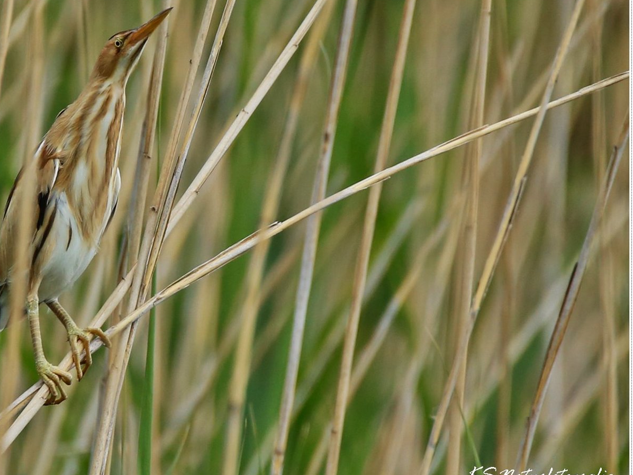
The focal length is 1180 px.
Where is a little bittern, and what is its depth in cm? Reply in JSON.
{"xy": [69, 200], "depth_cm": 81.3}
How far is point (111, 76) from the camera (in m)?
0.82
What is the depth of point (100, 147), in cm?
81.9
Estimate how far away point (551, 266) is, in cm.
101.6
